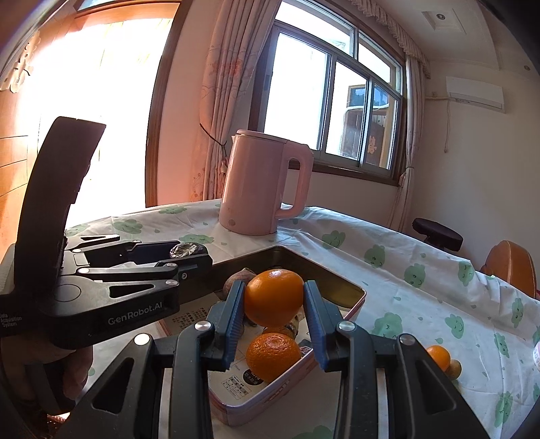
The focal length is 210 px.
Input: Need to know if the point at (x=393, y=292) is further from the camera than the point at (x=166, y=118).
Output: No.
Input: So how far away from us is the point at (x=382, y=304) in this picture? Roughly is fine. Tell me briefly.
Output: Somewhere near 0.26 meters.
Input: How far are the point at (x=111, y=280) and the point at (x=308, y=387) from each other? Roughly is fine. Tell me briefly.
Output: 0.18 meters
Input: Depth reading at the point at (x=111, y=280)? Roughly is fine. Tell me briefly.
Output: About 0.09 meters.
